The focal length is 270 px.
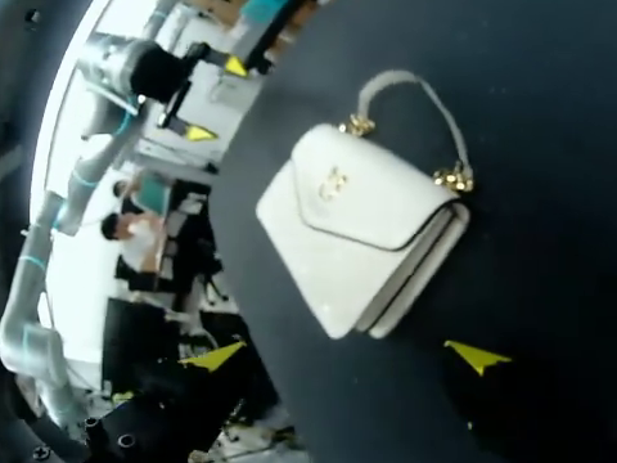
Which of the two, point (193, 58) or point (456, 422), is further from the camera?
point (193, 58)

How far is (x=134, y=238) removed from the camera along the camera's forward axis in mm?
2055

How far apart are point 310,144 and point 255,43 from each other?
1.215 meters

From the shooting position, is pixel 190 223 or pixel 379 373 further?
pixel 190 223

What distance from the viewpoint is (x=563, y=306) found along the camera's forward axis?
4.32 inches

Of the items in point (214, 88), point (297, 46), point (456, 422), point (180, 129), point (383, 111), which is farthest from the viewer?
point (214, 88)

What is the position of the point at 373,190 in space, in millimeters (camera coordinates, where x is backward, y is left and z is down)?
(-194, -47, -30)

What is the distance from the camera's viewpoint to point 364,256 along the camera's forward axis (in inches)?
7.21

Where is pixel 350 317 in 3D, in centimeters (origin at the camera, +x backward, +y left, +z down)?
(-17.8, -2.8, 5.8)

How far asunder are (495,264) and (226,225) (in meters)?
0.527

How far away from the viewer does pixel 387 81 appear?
0.944 ft

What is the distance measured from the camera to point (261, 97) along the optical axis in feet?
2.160

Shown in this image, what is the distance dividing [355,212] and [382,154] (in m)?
0.056

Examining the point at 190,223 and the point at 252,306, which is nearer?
the point at 252,306

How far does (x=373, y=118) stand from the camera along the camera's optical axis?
294mm

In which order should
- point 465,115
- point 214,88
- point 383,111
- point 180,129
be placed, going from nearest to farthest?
point 465,115
point 383,111
point 180,129
point 214,88

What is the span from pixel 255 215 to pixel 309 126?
6.94 inches

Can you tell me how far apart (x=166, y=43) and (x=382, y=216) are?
2.371 meters

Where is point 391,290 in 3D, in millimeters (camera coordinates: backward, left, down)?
(-187, -59, 42)

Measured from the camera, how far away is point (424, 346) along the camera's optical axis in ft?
0.604

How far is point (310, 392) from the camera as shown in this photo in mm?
267

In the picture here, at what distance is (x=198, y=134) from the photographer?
31.6cm

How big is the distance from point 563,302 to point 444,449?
5.59 inches
